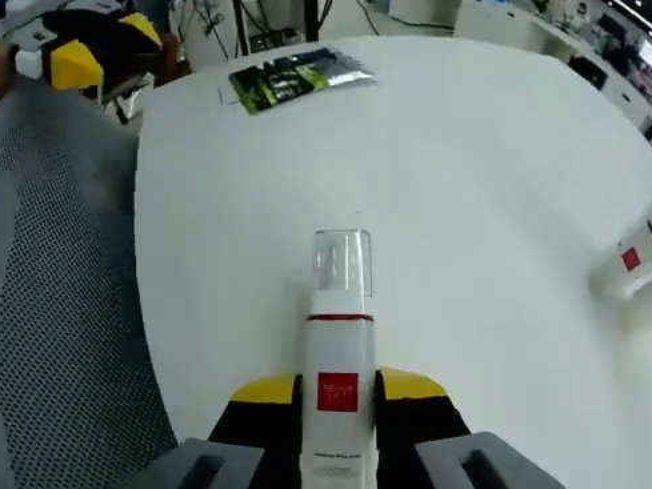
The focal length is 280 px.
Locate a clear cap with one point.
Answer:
(342, 263)

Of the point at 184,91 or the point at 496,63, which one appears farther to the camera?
the point at 496,63

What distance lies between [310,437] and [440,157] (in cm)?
23.0

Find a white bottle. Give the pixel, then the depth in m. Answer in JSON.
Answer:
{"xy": [338, 377], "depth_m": 0.096}

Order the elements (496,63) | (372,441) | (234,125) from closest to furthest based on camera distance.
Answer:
1. (372,441)
2. (234,125)
3. (496,63)

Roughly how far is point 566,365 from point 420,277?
0.434 feet

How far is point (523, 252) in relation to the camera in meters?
0.178

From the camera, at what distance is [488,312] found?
0.510ft

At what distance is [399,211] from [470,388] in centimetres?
12.8

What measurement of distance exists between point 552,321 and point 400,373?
0.465ft

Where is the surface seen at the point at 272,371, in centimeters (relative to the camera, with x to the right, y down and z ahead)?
(-2.9, 6.8, 14.0)

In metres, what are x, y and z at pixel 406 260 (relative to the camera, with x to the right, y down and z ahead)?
(0.051, 0.010, 0.175)

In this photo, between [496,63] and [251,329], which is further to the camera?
[496,63]

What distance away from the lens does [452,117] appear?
0.262 metres

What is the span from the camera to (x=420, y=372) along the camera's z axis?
0.455 ft

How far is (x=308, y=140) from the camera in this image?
0.234 m

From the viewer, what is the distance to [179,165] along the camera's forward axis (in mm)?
223

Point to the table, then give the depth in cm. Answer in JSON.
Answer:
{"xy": [248, 203], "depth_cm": 19.9}

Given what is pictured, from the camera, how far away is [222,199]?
202mm

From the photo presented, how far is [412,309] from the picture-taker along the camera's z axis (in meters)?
0.158
